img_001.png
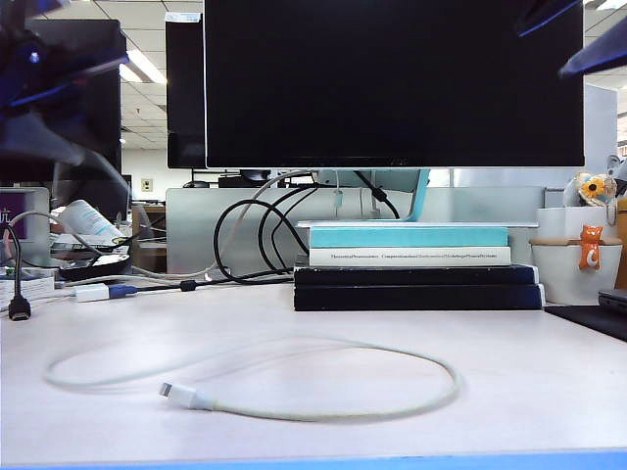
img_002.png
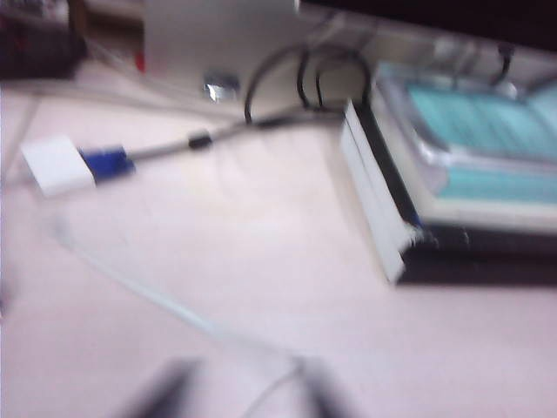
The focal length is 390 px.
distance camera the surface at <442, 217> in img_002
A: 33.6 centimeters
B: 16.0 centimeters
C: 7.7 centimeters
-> A: 33.6 centimeters
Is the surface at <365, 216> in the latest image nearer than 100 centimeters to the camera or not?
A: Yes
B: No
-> A: Yes
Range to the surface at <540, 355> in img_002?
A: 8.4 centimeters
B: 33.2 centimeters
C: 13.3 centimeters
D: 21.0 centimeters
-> B: 33.2 centimeters
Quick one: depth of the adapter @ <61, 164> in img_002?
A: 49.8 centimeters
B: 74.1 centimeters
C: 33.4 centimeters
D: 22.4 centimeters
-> C: 33.4 centimeters
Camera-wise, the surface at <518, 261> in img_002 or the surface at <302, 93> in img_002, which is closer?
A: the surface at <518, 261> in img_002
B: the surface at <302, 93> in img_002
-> A: the surface at <518, 261> in img_002
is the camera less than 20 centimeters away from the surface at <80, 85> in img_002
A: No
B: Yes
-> A: No
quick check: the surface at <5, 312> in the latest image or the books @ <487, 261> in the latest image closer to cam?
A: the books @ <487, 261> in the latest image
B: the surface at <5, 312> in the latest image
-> B: the surface at <5, 312> in the latest image
